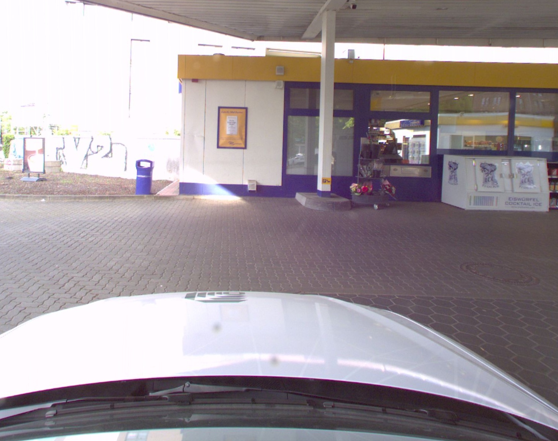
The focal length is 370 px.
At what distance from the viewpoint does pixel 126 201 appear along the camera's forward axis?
28.6 feet

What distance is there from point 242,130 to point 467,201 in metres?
5.33

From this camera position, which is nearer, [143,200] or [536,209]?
[143,200]

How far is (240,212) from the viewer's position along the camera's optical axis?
764 centimetres

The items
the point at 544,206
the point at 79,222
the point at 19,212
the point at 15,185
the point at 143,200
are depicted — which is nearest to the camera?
the point at 79,222

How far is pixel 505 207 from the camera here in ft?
30.9

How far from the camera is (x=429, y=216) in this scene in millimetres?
8324

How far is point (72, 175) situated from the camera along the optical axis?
47.7ft

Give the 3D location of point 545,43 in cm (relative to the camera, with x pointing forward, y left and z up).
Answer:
(1146, -752, 509)

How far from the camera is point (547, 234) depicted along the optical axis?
7497mm

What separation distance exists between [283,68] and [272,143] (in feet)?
6.13

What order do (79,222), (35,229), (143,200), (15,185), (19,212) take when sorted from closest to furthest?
(35,229), (79,222), (19,212), (143,200), (15,185)

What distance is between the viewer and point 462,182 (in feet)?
30.6

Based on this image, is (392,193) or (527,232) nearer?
(527,232)

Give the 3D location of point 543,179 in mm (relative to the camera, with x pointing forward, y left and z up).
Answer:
(9487, -5789, 1003)

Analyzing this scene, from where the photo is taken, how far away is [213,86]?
879cm

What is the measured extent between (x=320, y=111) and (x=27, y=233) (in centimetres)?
655

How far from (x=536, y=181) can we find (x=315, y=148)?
188 inches

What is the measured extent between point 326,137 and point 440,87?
3452 mm

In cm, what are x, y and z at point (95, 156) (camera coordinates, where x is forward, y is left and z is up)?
(1557, 847, 278)

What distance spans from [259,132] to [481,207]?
5.26 metres

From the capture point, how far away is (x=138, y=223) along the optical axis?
261 inches
